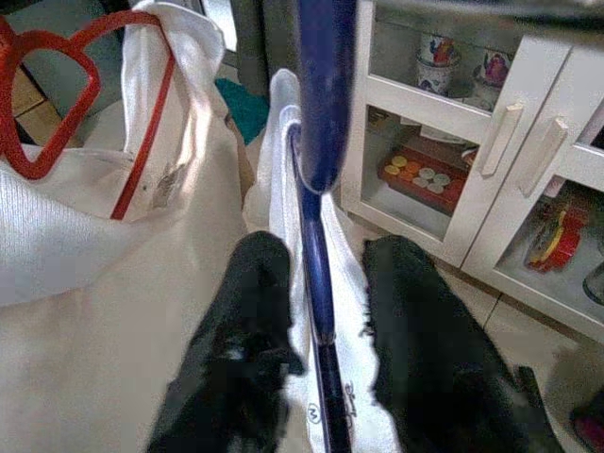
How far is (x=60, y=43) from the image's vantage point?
6.50 inches

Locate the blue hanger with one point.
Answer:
(317,282)

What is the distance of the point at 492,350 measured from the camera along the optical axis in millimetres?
64

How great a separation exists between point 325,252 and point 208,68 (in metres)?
0.214

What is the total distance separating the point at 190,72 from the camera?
25.7cm

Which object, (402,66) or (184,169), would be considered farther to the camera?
(402,66)

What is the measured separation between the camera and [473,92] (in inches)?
27.48

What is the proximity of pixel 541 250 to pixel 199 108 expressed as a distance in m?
0.793

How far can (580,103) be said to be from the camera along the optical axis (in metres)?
0.505

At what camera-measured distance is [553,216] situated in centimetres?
75.4

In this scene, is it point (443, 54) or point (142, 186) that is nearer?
point (142, 186)

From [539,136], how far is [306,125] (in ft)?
2.052

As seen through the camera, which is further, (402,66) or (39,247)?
(402,66)

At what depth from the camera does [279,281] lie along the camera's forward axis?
82mm

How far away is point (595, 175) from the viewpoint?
55.7 cm

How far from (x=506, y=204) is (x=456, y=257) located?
222 millimetres

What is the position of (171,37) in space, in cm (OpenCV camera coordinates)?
(-8.5, -12.2, 24.9)

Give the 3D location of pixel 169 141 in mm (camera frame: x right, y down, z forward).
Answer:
(-89, -55, 257)
